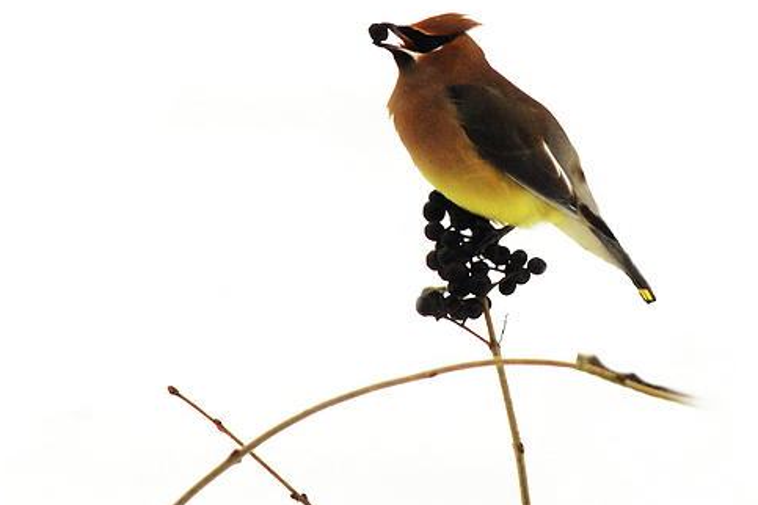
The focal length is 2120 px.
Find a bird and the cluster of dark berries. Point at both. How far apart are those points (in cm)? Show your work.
Bird: at (488, 138), depth ≈ 84.4 cm
Cluster of dark berries: at (470, 262), depth ≈ 81.2 cm
Gap in the image plane ≈ 4.9 cm
Depth gap = 84.4 - 81.2 = 3.2 cm
Straight-line distance = √(gap in the image plane² + depth gap²) = √(4.9² + 3.2²) = 5.9 cm
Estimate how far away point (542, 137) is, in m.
0.875
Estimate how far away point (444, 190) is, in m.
0.838
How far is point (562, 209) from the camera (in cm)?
86.4
